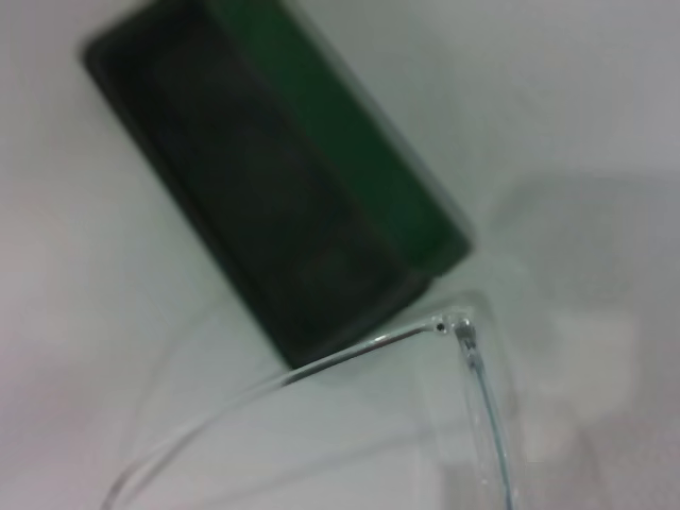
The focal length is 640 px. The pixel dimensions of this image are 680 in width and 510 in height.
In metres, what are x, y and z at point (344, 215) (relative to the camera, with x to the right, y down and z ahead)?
(-0.001, -0.016, 0.247)

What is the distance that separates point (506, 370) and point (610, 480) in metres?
0.049

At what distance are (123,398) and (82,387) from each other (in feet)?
0.052

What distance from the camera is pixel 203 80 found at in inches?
10.35

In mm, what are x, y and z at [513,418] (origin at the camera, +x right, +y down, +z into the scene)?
(58, 57, 226)

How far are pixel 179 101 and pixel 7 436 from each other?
140 millimetres

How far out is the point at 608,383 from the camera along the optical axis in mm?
229

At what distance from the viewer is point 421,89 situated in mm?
257

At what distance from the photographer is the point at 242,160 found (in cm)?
25.4

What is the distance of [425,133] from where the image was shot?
25.3cm

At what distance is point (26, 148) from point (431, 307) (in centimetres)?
16.9

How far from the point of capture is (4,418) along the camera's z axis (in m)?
0.231

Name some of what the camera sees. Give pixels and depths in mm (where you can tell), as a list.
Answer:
- case [288,213]: 247 mm
- glasses [457,328]

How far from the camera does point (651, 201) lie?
24.6cm

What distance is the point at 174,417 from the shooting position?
0.229 meters
